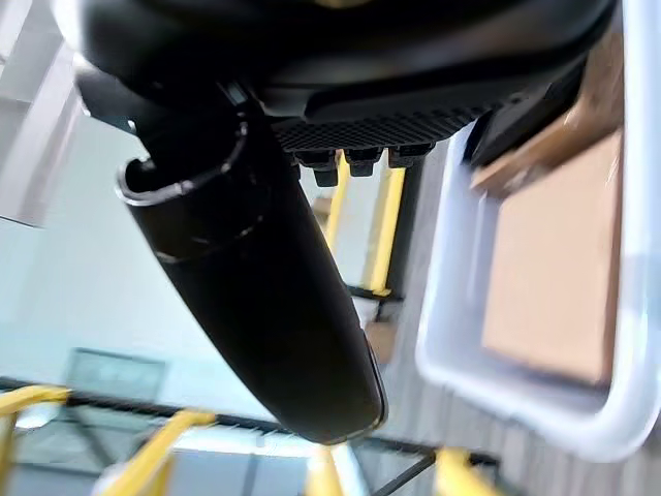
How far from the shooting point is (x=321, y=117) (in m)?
0.055

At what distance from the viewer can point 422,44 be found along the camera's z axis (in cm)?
4.3

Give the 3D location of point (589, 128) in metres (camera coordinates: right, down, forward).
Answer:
(0.292, -0.147, 0.351)

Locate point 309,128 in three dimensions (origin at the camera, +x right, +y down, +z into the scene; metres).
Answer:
(-0.004, -0.028, 0.068)

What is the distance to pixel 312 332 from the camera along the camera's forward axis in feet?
0.209

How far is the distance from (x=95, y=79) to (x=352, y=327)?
62 millimetres

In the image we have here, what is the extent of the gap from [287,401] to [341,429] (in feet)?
0.066

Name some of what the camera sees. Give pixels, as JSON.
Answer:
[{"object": "brown cardboard-like sheet", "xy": [558, 257]}]

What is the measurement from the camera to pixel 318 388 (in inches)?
2.82

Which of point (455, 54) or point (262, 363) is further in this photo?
point (262, 363)

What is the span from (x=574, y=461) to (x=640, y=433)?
2.148 ft

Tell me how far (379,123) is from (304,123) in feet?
0.051

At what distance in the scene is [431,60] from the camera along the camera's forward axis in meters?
0.044

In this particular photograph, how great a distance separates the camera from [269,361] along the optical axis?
64 mm

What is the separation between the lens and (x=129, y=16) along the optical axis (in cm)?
4.0

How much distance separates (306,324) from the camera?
0.062m

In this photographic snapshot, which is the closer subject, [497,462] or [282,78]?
[282,78]

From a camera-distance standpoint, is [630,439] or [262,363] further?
[630,439]
